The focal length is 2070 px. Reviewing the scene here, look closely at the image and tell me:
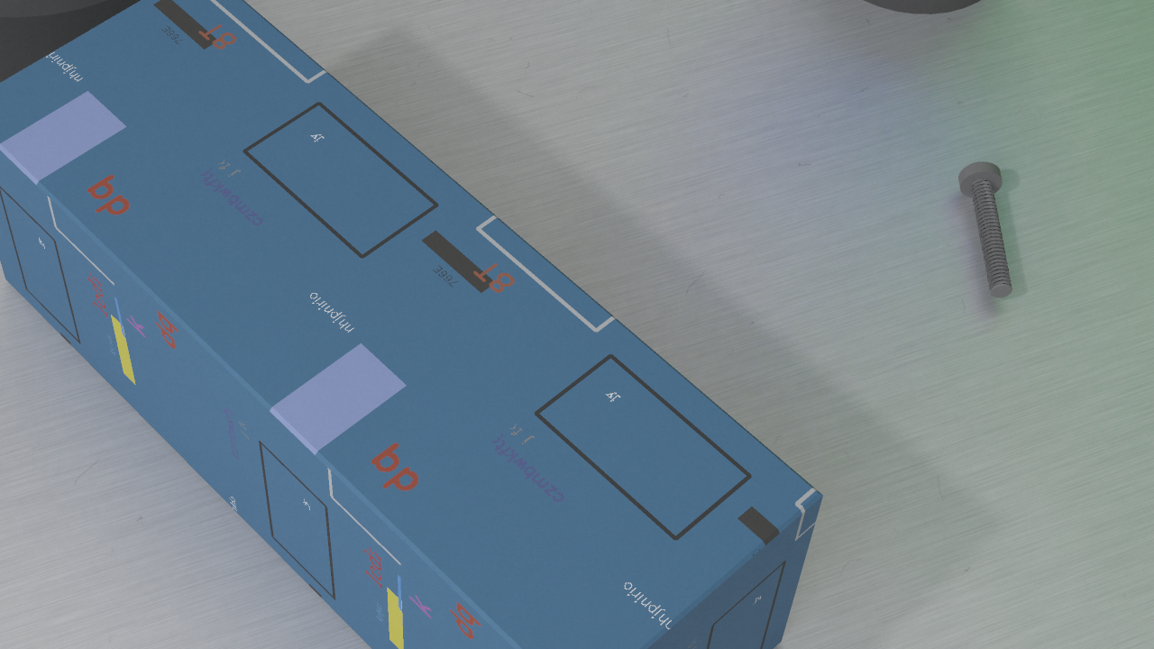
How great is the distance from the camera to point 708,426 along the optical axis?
1.434 ft

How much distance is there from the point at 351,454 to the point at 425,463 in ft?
0.05

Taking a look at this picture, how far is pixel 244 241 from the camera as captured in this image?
1.508 feet

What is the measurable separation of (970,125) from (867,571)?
0.490 feet

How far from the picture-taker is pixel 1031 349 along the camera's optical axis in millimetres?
537

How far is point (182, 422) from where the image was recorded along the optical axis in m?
0.49

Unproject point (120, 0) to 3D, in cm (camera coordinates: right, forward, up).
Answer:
(-12.2, 55.3, 8.7)

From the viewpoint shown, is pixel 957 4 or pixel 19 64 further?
pixel 957 4

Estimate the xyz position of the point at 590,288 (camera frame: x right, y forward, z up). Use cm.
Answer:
(0.3, 54.1, 0.9)

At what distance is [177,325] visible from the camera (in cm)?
44.8

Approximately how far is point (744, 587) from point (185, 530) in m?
0.14

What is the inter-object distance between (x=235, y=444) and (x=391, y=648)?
5.8 centimetres

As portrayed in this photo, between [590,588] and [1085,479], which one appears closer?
[590,588]

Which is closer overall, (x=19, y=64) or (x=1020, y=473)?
(x=1020, y=473)

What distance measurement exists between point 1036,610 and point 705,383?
99mm

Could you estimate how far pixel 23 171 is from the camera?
1.538 ft

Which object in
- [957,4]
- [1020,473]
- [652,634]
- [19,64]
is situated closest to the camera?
[652,634]

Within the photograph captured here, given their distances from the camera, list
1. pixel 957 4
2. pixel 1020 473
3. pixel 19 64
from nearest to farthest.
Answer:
pixel 1020 473, pixel 19 64, pixel 957 4

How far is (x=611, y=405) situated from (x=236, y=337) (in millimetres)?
82

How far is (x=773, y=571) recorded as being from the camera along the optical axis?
1.440 feet

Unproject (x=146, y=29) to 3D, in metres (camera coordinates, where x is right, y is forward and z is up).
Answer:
(-0.103, 0.495, 0.071)

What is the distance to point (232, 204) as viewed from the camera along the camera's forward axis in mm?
465

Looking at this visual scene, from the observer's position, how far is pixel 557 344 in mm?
447
